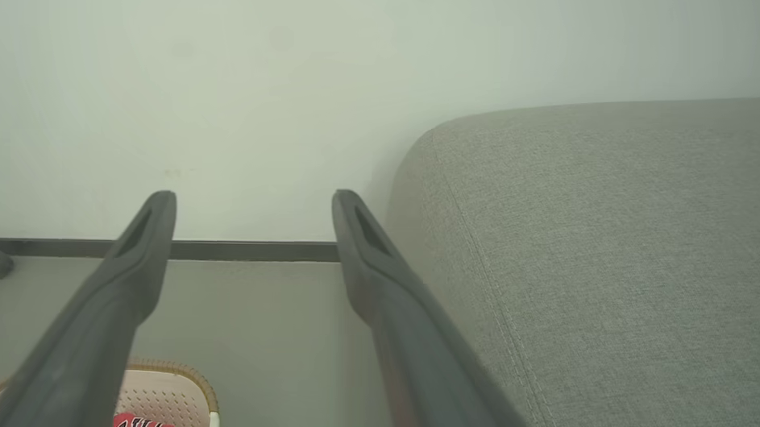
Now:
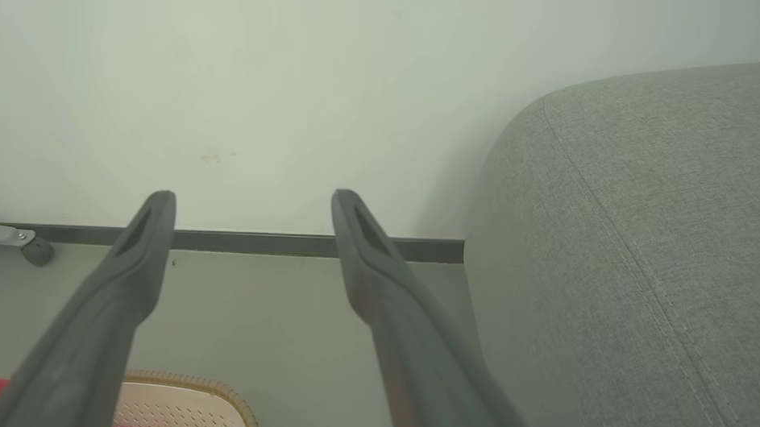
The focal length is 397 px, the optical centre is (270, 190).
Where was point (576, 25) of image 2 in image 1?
[460, 71]
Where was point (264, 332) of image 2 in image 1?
[219, 328]
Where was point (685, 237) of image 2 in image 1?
[504, 228]
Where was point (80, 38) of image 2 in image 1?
[50, 66]
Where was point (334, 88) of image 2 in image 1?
[277, 115]
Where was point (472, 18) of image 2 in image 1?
[383, 64]
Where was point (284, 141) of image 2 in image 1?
[235, 159]
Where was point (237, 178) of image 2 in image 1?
[193, 191]
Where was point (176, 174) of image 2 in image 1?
[136, 186]
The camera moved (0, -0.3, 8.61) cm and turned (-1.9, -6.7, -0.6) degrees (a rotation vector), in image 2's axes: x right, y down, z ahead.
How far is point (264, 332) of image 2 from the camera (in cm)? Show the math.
Match in image 1: (219, 328)
Lens distortion: small
With the camera's turn undone = (219, 328) rotated by (1.9, 6.7, 0.6) degrees = (265, 312)
Disparity in y = 312 − 332 = -20 px
Pixels from centre = 312 − 190 = 122 px
Depth = (focal length × move down − pixels from centre × move ahead) / disparity = (397 × (-0.3) − 122 × 8.61) / (-20) = (-119.1 − 1050.42) / (-20) = -1169.52 / (-20) = 58.5 cm
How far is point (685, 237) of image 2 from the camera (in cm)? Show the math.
Match in image 1: (504, 228)
Lens distortion: too large to triangulate
Depth ≈ 19.9 cm
